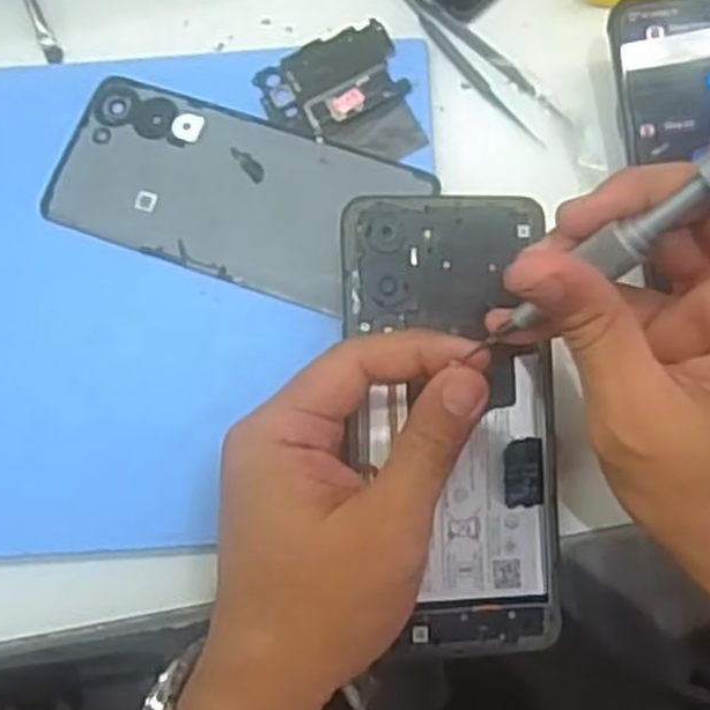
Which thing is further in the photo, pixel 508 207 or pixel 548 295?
pixel 508 207

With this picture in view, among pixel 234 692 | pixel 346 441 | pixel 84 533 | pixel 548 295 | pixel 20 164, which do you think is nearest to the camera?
pixel 548 295

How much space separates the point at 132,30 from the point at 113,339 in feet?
0.510

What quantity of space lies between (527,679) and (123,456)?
0.277m

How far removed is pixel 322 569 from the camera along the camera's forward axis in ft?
0.953

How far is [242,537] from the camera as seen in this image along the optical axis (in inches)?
11.85

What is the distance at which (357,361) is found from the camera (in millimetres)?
314

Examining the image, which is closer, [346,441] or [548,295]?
[548,295]

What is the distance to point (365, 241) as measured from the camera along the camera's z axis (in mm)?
336

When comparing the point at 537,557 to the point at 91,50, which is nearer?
the point at 537,557

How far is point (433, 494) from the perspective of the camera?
12.28 inches

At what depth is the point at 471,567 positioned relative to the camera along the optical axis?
33.3 centimetres

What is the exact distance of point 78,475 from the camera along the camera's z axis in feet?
1.256

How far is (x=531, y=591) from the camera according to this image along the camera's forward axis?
1.102 ft

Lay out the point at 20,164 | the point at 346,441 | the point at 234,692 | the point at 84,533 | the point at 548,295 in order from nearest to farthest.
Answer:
1. the point at 548,295
2. the point at 234,692
3. the point at 346,441
4. the point at 84,533
5. the point at 20,164

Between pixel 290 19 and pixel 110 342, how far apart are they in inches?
6.94

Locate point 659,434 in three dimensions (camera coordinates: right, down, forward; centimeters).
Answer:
(8.9, 2.3, 26.6)

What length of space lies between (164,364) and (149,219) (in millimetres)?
66

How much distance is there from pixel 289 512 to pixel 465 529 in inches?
2.82

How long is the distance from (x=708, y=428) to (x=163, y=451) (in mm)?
214

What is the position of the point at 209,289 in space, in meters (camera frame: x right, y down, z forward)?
(-0.061, -0.028, 0.394)

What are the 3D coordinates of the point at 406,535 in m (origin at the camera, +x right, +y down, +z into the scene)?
(0.017, 0.058, 0.298)

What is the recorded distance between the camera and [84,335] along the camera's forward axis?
39.4 centimetres
